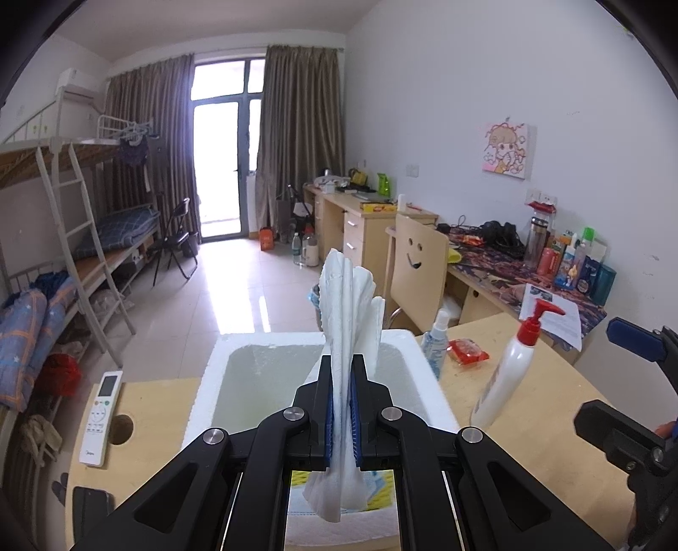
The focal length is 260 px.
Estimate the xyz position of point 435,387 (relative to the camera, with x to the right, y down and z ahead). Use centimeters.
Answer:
(6.9, 6.7, 17.5)

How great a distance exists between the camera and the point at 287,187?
291.0 centimetres

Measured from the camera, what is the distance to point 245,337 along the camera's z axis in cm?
21.5

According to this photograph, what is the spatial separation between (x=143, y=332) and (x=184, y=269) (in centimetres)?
110.7

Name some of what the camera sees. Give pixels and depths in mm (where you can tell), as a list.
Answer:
- open white foam box (208, 382): 166 mm
- red packet (466, 352): 407 mm
- white remote (102, 418)

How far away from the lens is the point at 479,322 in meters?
0.528

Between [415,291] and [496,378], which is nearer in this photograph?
[496,378]

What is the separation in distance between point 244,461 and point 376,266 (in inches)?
64.49

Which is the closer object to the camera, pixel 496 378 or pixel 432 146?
pixel 496 378

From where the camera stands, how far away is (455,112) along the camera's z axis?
48.30 inches

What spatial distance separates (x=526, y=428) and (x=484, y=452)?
0.364m

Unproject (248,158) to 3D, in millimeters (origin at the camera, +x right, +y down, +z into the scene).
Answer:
(-1220, -1792, 2928)

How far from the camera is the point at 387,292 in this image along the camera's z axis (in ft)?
4.371

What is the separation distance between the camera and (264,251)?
2.953m

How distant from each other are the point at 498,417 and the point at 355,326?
0.343 m

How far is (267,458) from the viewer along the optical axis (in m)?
0.056

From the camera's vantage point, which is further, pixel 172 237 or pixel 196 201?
pixel 196 201

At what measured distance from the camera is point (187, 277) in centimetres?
224.2
